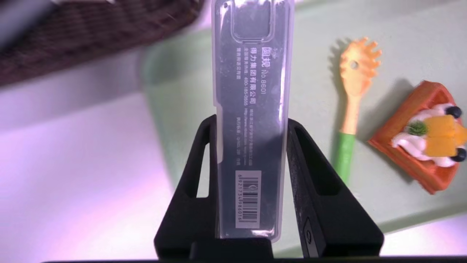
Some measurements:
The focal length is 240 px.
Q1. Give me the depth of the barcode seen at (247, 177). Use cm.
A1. 15 cm

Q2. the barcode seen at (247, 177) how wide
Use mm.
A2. 16 mm

